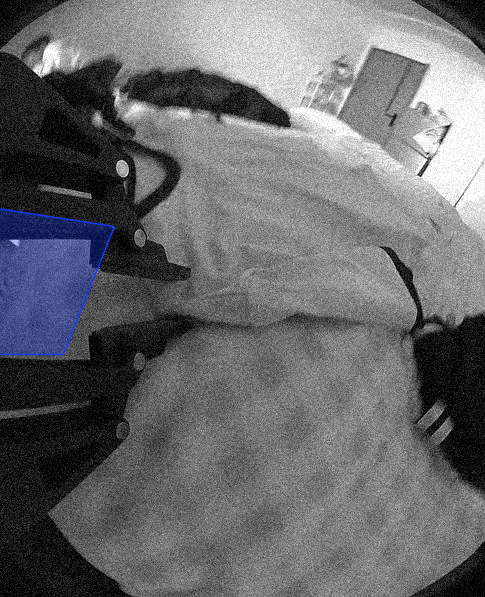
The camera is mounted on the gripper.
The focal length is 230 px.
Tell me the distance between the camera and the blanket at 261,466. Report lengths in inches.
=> 3.2 in
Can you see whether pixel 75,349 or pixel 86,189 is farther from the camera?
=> pixel 75,349
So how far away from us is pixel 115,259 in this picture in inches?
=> 2.8 in
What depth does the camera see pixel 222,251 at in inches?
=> 5.9 in
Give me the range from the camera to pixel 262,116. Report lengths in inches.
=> 21.8 in
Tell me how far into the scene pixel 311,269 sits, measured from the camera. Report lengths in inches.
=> 5.7 in
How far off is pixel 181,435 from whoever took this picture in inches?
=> 3.3 in
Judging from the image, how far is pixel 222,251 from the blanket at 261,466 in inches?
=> 5.0 in
